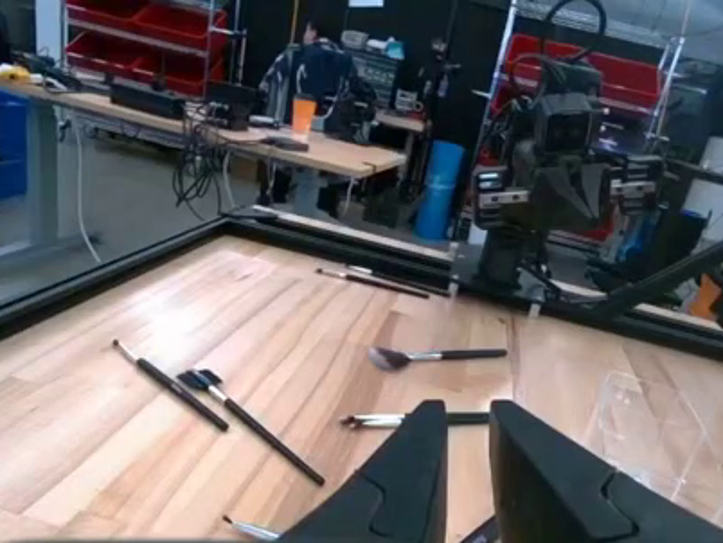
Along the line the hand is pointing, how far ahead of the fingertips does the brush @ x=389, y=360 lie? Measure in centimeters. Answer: 40.0
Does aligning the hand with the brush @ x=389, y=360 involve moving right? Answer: no
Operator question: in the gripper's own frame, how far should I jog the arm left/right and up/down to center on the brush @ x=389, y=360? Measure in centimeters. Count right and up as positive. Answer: [-3.7, -15.6]
